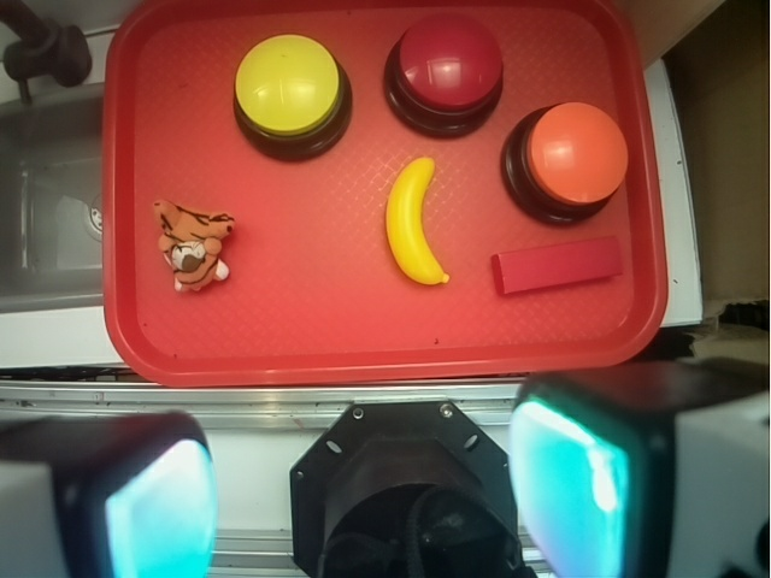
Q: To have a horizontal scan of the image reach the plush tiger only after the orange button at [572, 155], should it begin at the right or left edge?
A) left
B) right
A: B)
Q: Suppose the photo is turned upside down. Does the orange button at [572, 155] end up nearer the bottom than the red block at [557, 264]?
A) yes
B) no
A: A)
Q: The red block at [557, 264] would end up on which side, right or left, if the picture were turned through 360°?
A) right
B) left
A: A)
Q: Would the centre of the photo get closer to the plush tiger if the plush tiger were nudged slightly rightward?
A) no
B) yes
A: B)
